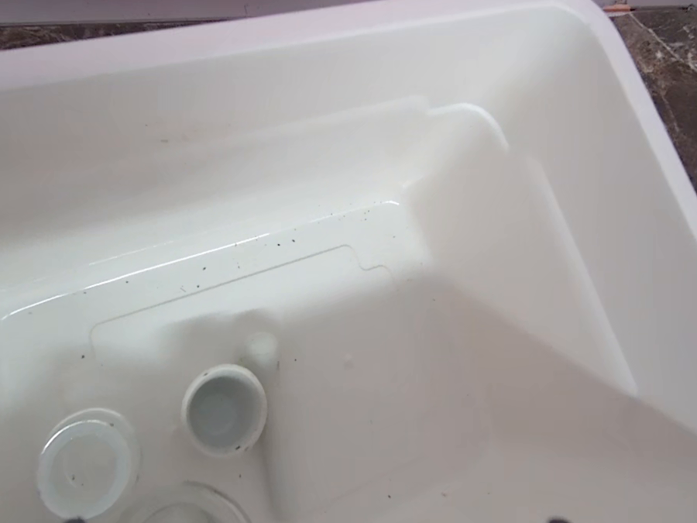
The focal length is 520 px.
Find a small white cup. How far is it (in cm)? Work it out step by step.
Location: (224, 405)
Edge pixels: (184, 425), (266, 394)
Size in the image = √((266 − 184)² + (425 − 394)²) = 88 px
Actual size ≈ 4.4 cm
Distance from the camera = focal length × actual size ÷ size in the image = 520 × 4.4 ÷ 88 = 26.0 cm
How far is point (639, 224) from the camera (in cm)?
23.4
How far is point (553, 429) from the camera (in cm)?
30.3
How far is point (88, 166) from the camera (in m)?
0.197
